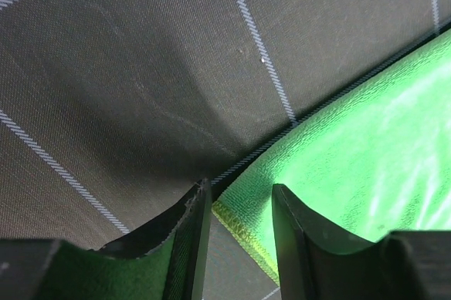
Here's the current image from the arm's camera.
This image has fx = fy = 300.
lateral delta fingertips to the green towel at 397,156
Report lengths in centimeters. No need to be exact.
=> Roughly 10cm to the right.
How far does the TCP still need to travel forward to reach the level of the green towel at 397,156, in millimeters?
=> About 41mm, forward only.
